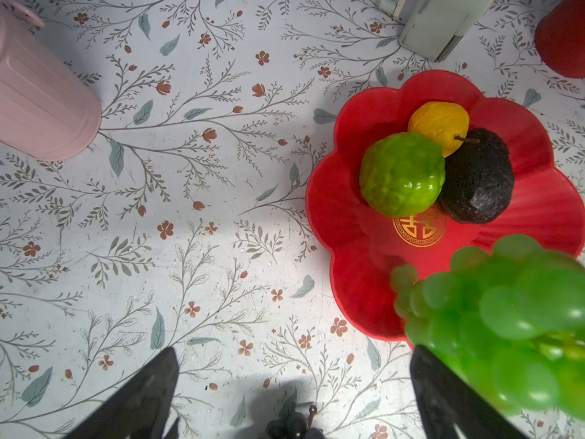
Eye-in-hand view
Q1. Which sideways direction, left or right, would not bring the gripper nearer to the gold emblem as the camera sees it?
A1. left

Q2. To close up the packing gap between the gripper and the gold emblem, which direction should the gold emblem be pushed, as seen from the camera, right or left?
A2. left

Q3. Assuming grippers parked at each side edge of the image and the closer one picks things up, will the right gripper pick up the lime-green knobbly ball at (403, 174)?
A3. yes

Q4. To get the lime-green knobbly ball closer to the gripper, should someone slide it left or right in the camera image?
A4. left

